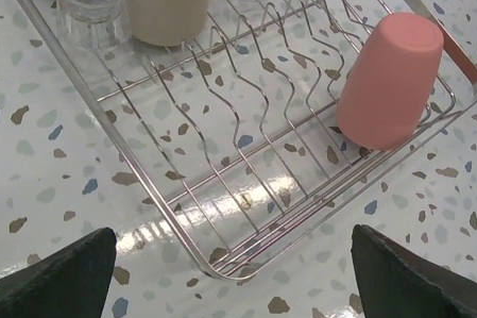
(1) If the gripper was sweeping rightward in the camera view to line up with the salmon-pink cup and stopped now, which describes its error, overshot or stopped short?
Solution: Stopped short
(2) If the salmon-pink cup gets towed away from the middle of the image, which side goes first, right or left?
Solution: Right
